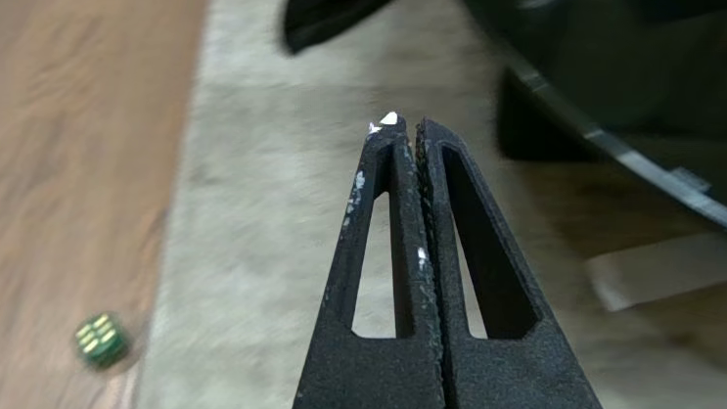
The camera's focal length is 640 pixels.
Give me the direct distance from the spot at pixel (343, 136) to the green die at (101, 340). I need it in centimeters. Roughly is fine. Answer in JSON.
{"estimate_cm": 44}
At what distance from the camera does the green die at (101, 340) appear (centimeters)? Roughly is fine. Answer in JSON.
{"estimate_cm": 75}
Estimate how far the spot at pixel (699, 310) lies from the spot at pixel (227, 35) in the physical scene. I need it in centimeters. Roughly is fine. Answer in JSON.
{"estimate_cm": 83}
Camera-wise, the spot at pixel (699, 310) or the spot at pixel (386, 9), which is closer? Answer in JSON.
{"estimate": "spot at pixel (699, 310)"}
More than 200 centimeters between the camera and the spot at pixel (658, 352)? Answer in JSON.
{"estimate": false}
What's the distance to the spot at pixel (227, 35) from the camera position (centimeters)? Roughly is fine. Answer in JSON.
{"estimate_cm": 108}
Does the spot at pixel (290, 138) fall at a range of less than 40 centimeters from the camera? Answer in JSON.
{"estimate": false}
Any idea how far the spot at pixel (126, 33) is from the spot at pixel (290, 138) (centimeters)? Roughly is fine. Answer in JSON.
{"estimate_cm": 36}
